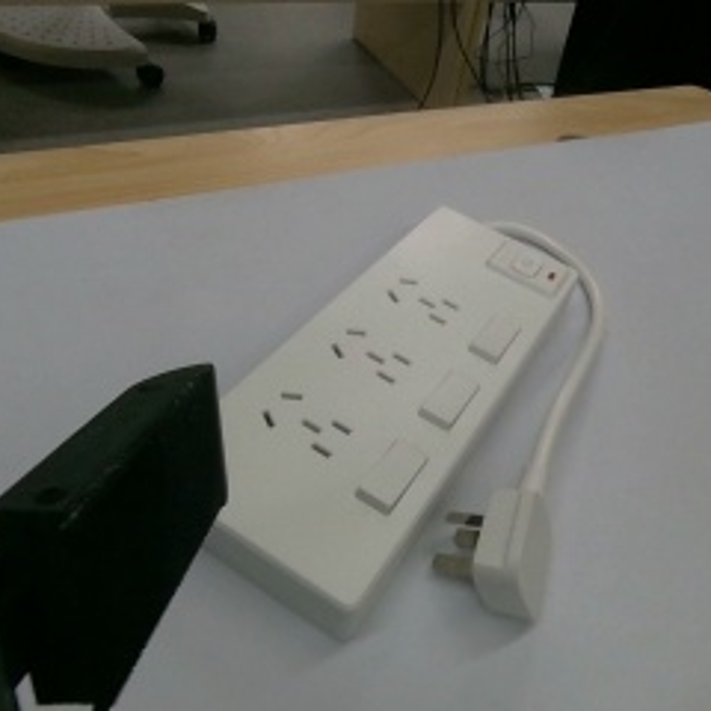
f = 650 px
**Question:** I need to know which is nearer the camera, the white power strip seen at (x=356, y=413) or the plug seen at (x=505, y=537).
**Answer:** plug

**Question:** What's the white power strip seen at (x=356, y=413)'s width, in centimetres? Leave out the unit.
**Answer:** 9

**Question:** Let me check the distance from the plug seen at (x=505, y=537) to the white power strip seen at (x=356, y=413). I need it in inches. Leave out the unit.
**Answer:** 3

